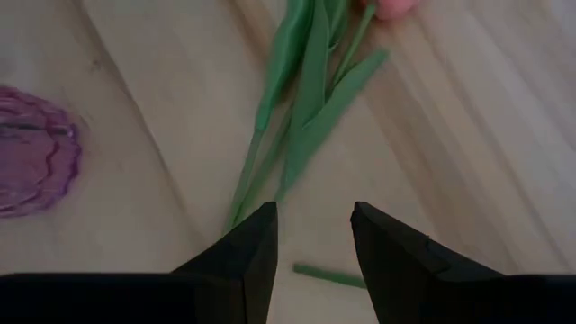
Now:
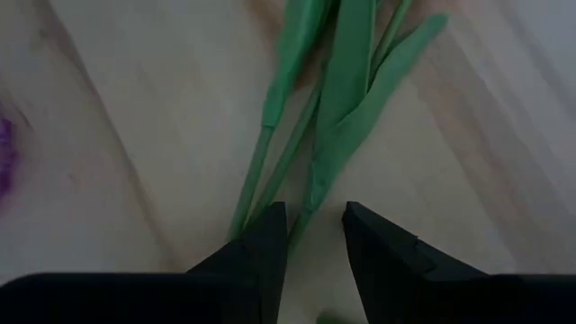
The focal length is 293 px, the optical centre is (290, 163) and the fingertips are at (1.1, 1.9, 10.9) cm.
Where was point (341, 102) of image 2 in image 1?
[306, 111]
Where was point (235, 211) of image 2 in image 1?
[234, 194]
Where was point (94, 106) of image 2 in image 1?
[133, 114]
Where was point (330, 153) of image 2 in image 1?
[300, 151]
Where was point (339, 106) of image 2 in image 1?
[304, 114]
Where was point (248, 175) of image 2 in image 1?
[244, 168]
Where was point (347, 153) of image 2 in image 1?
[311, 149]
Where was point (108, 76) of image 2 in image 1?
[143, 92]
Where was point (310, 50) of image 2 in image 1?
[287, 77]
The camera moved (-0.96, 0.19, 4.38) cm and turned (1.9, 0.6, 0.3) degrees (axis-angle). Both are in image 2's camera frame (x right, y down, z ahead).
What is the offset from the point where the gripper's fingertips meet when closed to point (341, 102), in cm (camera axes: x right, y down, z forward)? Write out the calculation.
In image 1: (306, 111)
Lens distortion: small
Without the rotation = (306, 111) rotated by (-1.9, -0.6, -0.3) degrees = (303, 121)
Shift in x = 303 − 341 = -38 px
Pixels from centre = 303 − 290 = 13 px
Depth = (focal length × move right − pixels from centre × move ahead) ÷ shift = (293 × (-0.96) − 13 × 4.38) ÷ (-38) = (-281.28 − 56.94) ÷ (-38) = -338.22 ÷ (-38) = 8.9 cm
Right of the camera = (x − centre x) × depth ÷ focal length = (341 − 290) × 8.9 ÷ 293 = 1.5 cm
Down from the camera = (y − centre y) × depth ÷ focal length = (102 − 163) × 8.9 ÷ 293 = -1.9 cm
Offset = (right, down, depth) − fingertips = (1.5, -1.9, 8.9) − (1.1, 1.9, 10.9) = (0.4, -3.8, -2.0) cm
Would closing now pinch that exact spot? no
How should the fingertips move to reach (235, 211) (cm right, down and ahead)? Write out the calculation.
In image 1: (234, 194)
Lens distortion: small, but there's too little parallax to triangulate reliably
Depth by eye ≈ 10.6 cm
Right of the camera = (x − centre x) × depth ÷ focal length = (235 − 290) × 10.6 ÷ 293 = -2.0 cm
Down from the camera = (y − centre y) × depth ÷ focal length = (211 − 163) × 10.6 ÷ 293 = 1.7 cm
Offset = (right, down, depth) − fingertips = (-2.0, 1.7, 10.6) − (1.1, 1.9, 10.9) = (-3.1, -0.2, -0.3) cm
Would closing now pinch that exact spot? maybe
